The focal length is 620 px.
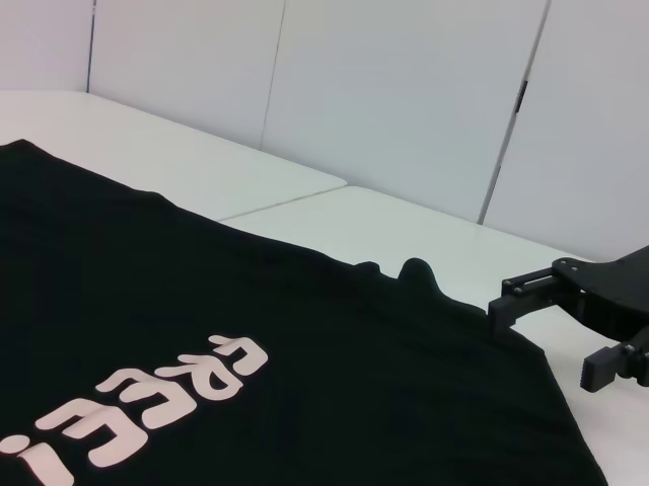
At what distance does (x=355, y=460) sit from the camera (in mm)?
327

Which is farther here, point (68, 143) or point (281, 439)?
point (68, 143)

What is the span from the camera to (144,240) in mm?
537

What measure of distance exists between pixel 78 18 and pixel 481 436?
0.977 m

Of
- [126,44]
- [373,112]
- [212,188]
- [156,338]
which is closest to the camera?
[156,338]

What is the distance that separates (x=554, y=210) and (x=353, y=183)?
0.932ft

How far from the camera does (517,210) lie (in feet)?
2.712

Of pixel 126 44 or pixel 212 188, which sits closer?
pixel 212 188

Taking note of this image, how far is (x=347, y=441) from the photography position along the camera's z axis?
34.0 cm

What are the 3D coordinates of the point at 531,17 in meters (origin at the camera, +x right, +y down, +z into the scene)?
(0.261, -0.281, 0.761)

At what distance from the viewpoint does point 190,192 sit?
2.327ft

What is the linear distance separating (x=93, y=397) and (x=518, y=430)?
0.247m

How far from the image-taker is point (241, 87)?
38.34 inches

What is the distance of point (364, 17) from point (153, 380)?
660mm

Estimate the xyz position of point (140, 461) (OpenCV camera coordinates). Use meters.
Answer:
(-0.083, 0.101, 0.293)

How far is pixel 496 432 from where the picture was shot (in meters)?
0.373

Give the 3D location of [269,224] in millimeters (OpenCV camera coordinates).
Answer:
(-52, -25, 670)

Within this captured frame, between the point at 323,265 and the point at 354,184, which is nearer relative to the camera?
the point at 323,265

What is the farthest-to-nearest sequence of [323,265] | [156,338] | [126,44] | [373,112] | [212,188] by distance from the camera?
[126,44]
[373,112]
[212,188]
[323,265]
[156,338]

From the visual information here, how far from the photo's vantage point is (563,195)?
0.796 m

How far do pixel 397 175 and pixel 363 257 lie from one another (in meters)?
0.292

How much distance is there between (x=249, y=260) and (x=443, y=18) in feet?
1.521

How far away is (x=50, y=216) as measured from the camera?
0.541 metres
